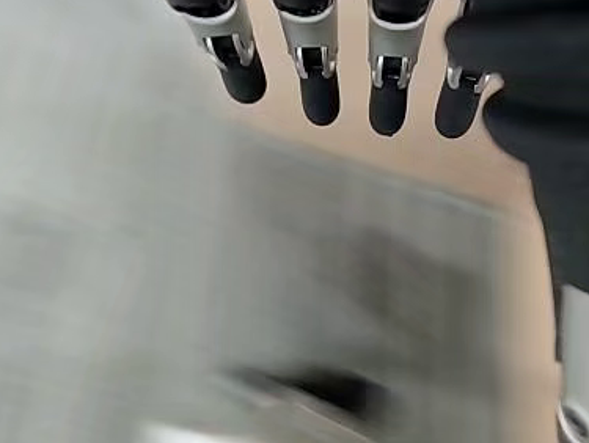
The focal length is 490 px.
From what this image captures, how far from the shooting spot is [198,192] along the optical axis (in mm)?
709

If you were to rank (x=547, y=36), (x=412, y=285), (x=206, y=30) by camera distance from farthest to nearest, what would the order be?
1. (x=412, y=285)
2. (x=206, y=30)
3. (x=547, y=36)

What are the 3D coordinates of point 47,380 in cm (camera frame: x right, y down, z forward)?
(-28.4, 18.7, 60.6)

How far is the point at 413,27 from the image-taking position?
14.7 centimetres

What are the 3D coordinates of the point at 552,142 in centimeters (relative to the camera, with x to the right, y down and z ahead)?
(2.8, -0.9, 5.1)

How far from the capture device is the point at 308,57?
17.8 cm

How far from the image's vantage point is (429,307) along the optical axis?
60.2 centimetres

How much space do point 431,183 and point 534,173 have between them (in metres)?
0.604

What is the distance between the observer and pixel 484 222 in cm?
63.4

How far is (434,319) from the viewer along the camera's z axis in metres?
0.595

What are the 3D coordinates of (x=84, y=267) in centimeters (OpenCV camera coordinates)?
(-27.0, 6.1, 67.8)

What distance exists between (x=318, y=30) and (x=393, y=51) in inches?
0.98

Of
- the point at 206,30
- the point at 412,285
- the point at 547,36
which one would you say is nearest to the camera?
the point at 547,36

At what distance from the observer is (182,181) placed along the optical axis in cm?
71.9

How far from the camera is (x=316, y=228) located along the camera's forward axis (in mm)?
664

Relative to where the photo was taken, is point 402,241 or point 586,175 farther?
point 402,241

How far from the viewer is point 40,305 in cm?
64.1

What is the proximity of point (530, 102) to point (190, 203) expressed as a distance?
672mm

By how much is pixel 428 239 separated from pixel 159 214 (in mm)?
367

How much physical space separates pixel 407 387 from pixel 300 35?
1.639ft

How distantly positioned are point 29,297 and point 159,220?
0.581 feet

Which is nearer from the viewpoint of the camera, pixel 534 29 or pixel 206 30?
pixel 534 29
